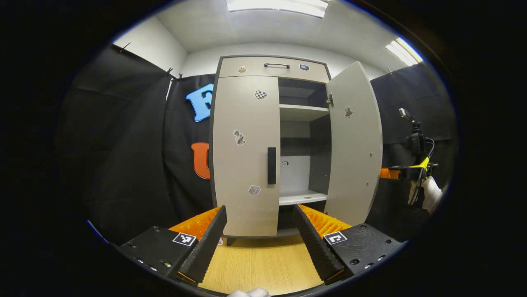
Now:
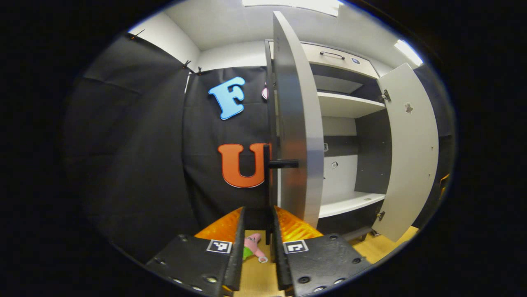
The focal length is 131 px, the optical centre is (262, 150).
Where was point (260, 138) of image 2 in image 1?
hidden
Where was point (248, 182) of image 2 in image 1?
hidden
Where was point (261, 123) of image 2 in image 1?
hidden
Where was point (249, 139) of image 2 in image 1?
hidden
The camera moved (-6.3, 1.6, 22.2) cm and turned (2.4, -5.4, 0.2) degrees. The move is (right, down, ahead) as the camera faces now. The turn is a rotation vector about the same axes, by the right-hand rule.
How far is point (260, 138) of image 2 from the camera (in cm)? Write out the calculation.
In image 1: hidden, so can't triangulate
Depth by eye ~ 41.5 cm
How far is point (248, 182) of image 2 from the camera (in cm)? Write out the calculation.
In image 1: hidden, so can't triangulate
Depth by eye ~ 40.6 cm
